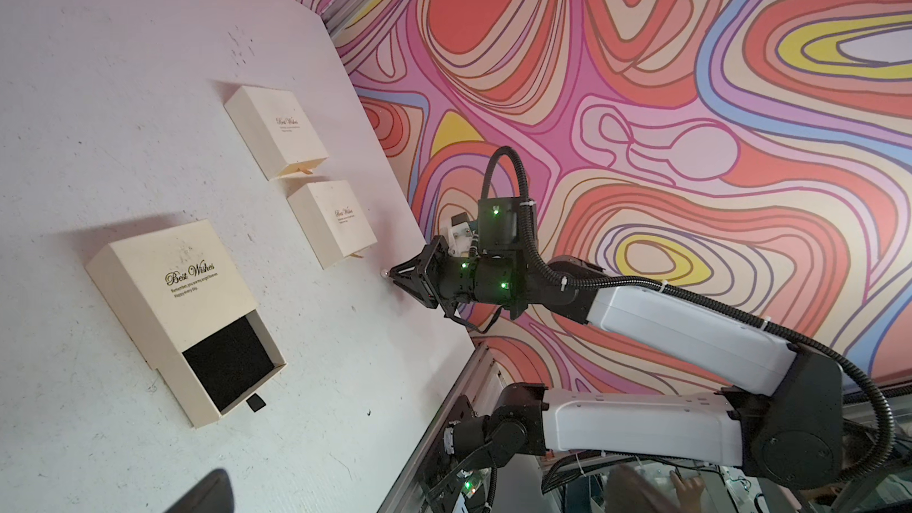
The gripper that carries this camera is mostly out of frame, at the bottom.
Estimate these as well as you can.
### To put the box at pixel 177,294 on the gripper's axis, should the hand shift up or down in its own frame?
Move the gripper down.

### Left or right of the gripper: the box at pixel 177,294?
The box at pixel 177,294? left.

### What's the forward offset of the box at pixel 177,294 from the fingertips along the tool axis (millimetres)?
166mm from the fingertips.

